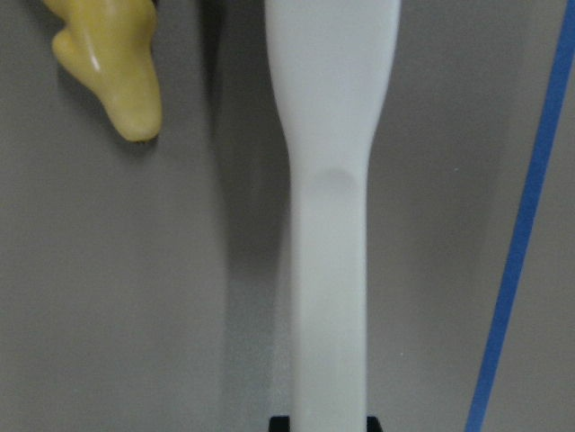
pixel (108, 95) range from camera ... 153 mm
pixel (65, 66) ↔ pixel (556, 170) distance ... 227 mm
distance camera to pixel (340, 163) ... 103 mm
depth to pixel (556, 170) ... 209 mm
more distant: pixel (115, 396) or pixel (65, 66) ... pixel (115, 396)
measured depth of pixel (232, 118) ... 182 mm
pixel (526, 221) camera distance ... 213 mm
